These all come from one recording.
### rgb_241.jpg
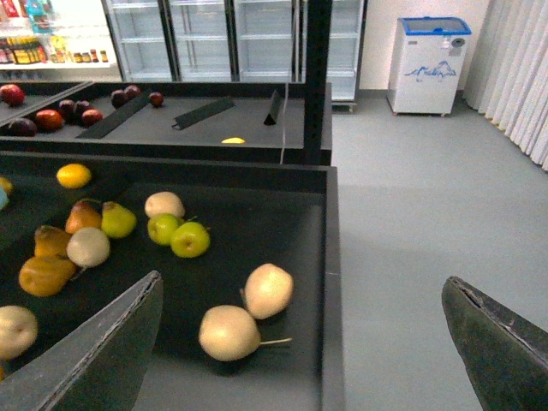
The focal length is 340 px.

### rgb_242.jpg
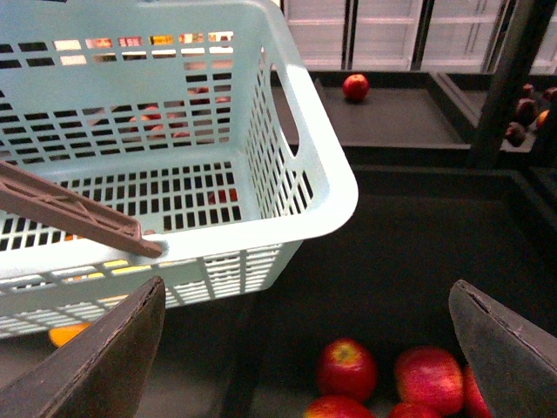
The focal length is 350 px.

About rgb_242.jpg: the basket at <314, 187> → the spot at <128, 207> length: 26 cm
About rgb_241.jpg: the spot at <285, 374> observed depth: 49 cm
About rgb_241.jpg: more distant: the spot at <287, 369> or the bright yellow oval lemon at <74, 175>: the bright yellow oval lemon at <74, 175>
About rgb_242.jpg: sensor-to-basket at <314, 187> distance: 24 cm
